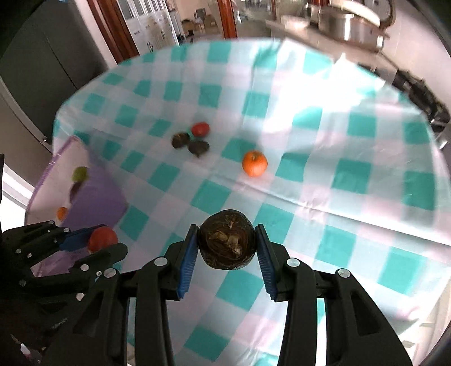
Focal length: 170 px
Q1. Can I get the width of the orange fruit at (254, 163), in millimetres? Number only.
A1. 43

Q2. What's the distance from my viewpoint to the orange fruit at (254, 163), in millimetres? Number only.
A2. 277

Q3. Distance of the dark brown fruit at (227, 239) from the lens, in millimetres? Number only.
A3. 106

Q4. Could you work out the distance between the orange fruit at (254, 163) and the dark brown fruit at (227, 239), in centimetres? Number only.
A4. 19.1

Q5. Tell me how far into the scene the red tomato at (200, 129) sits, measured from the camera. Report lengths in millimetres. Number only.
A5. 346

